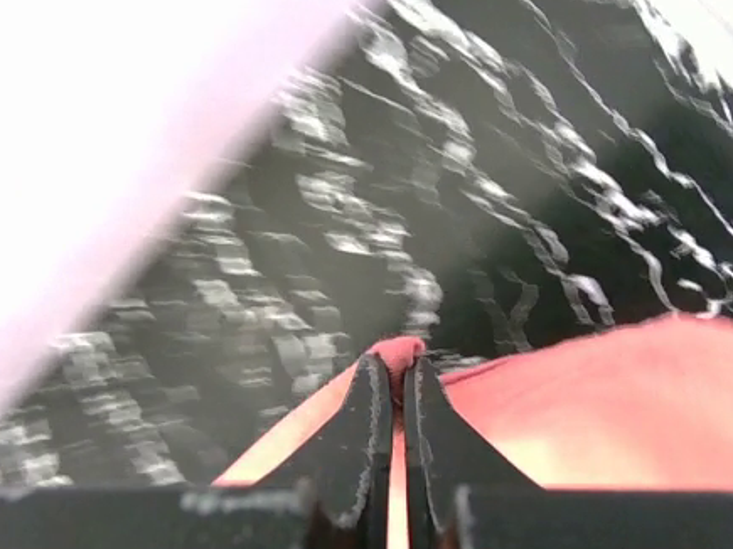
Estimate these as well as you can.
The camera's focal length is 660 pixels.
Relative to the camera, is the surface at column 256, row 261 farther off than the surface at column 58, row 138? Write 1 for yes and 0 for no.
1
How do the surface at column 167, row 484 and the surface at column 658, row 170 compare, which is closer to the camera? Reply in plain English.
That would be the surface at column 658, row 170.
Let me know whether the surface at column 410, row 229 is farther from the camera than 30 centimetres. Write 1 for yes and 0 for no.
1
Order the surface at column 573, row 128 and the surface at column 88, row 339 by distance to the camera: which is closest? Reply in plain English.
That's the surface at column 573, row 128.
